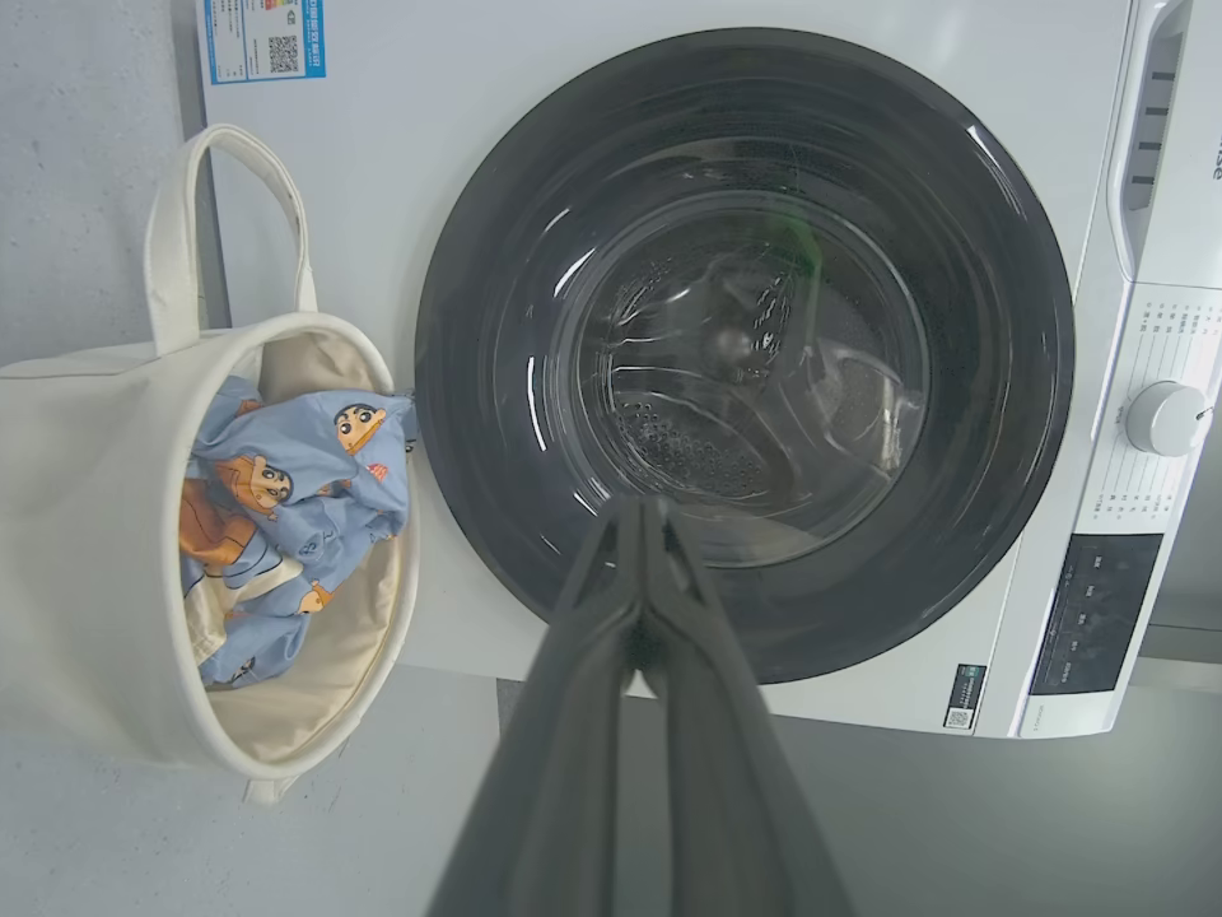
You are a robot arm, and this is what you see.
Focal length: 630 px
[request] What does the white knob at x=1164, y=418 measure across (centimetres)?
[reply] Looks like 6.1 cm.
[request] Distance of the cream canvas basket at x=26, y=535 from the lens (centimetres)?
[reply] The depth is 34.8 cm.
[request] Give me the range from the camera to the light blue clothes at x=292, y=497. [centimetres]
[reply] Estimated at 42.4 cm.
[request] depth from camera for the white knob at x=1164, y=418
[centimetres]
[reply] It's about 52.6 cm away.
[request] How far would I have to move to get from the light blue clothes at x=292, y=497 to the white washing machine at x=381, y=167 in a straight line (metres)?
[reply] Looks like 0.298 m.
